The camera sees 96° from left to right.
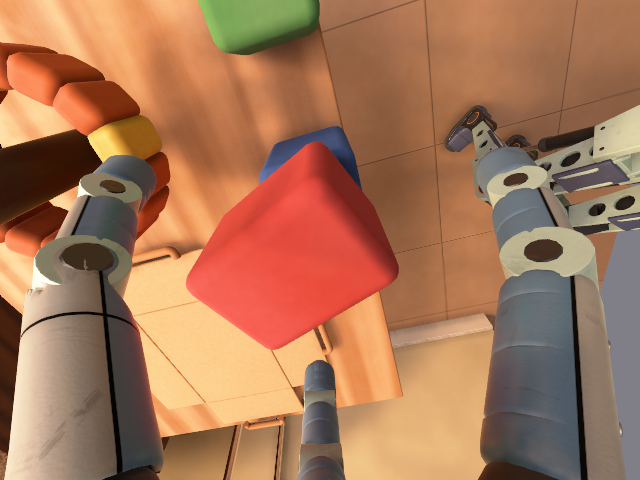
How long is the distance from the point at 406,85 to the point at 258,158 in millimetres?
869

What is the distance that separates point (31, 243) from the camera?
0.567 feet

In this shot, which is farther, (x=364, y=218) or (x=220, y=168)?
(x=220, y=168)

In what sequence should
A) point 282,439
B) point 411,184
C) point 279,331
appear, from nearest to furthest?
1. point 279,331
2. point 411,184
3. point 282,439

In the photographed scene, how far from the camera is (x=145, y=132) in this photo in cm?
16.3

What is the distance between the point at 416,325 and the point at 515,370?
1.57 m

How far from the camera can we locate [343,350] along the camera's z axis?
1.215 ft

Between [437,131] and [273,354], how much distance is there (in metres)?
0.94

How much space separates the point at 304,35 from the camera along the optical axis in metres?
0.19

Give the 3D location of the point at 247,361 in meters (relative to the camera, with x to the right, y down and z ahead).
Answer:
(-0.092, 0.154, 0.368)

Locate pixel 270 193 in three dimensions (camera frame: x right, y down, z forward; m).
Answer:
(-0.022, -0.020, 0.126)

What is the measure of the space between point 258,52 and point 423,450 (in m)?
1.31

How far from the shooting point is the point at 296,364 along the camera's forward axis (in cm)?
37.4

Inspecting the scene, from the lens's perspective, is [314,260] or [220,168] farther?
[220,168]

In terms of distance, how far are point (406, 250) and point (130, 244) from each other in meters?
1.25

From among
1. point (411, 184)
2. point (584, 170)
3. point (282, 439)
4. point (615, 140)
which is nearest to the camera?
point (615, 140)

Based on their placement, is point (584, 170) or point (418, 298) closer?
point (584, 170)

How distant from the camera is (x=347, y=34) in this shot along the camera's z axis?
2.804 feet

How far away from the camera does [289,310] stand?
0.419ft

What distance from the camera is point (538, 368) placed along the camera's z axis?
5.0 cm

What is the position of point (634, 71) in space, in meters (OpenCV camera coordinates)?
(0.993, -0.532, 0.915)

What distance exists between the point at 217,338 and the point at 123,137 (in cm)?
26.2

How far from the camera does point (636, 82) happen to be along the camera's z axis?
93.1cm
